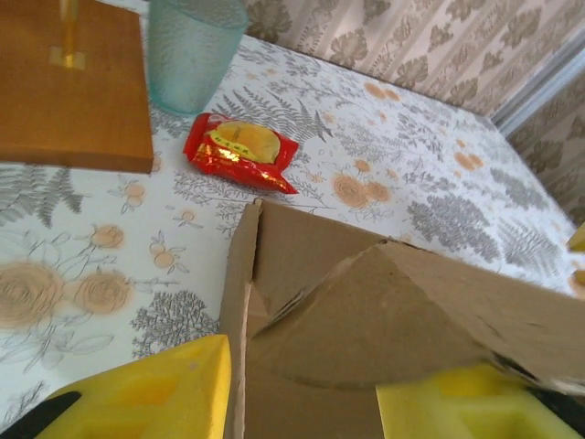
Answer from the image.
what sideways move puts the gripper in line with the box at (338, 310)? [cm] Use a full sentence.
=> The left-right offset of the box at (338, 310) with respect to the end effector is 0.9 centimeters right.
Distance, please: fingertips to the wooden slab at (64, 116). [cm] Use a full sentence.
=> The distance separating the wooden slab at (64, 116) from the fingertips is 25.5 centimeters.
How much up or down, in end-effector terms, separates the jaws' aim from the box at (338, 310)? [cm] Use a full sentence.
=> Relative to where the jaws point in the wrist view, the box at (338, 310) is 1.3 centimeters up.
How far away from the fingertips is the red snack packet at (247, 153)? [cm] Use a full sentence.
=> The red snack packet at (247, 153) is located 23.0 centimeters from the end effector's fingertips.
